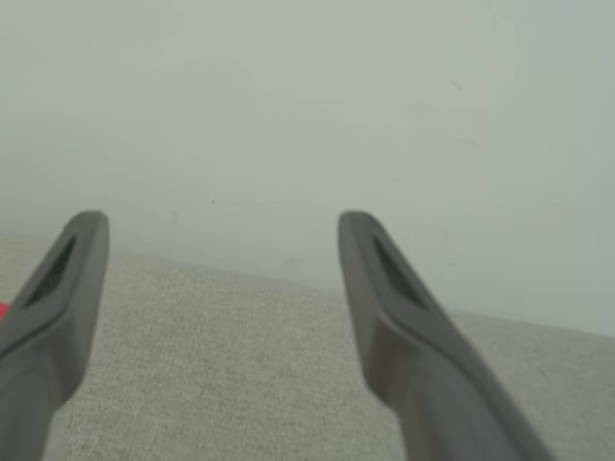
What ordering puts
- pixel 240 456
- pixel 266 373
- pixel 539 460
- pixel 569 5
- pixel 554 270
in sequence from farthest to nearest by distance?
pixel 554 270 → pixel 569 5 → pixel 266 373 → pixel 240 456 → pixel 539 460

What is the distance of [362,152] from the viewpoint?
22.55 inches

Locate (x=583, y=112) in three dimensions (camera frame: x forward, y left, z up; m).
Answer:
(0.552, -0.243, 0.106)

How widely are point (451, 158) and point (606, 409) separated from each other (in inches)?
10.67

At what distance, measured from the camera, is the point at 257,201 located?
597 millimetres

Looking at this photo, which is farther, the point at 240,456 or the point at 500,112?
the point at 500,112

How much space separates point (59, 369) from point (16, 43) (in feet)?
1.81

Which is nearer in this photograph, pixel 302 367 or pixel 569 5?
pixel 302 367

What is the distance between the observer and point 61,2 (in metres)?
0.51

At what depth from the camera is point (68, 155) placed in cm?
58.0

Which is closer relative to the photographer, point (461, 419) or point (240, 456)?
point (461, 419)

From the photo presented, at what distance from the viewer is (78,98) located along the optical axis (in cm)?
55.3

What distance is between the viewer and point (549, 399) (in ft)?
1.18

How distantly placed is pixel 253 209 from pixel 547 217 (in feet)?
0.93

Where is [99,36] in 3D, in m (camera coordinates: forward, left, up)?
(0.525, 0.197, 0.186)

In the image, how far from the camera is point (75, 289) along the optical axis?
0.09m

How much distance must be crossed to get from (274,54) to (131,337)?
1.020 feet

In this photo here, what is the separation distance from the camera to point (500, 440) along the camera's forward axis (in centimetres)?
7.0

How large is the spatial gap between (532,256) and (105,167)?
0.44 metres

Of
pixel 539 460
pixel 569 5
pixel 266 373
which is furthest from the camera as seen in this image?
pixel 569 5

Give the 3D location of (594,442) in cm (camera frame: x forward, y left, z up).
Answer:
(33.5, -14.8, -11.1)

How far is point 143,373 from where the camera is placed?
30.1cm

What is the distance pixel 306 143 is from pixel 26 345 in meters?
0.50
